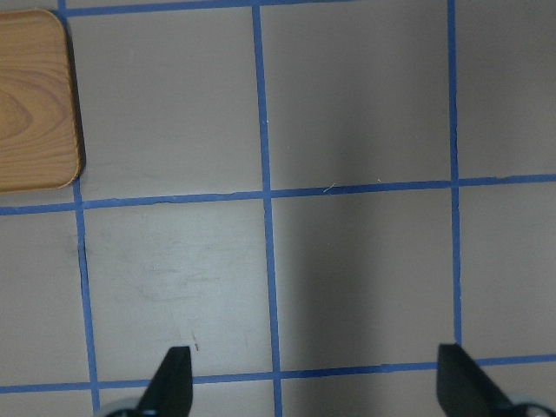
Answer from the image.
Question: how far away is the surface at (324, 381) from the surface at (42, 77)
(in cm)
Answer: Looks like 52.9 centimetres.

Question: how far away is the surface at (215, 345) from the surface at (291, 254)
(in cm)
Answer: Looks like 15.5 centimetres.

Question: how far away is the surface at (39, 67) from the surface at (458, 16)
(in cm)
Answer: Looks like 52.4 centimetres.

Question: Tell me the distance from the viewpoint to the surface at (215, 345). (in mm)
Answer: Depth: 525 millimetres.

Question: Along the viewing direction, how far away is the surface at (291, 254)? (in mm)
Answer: It's roughly 518 millimetres from the lens.

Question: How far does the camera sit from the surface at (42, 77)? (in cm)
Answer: About 49.8 centimetres from the camera.

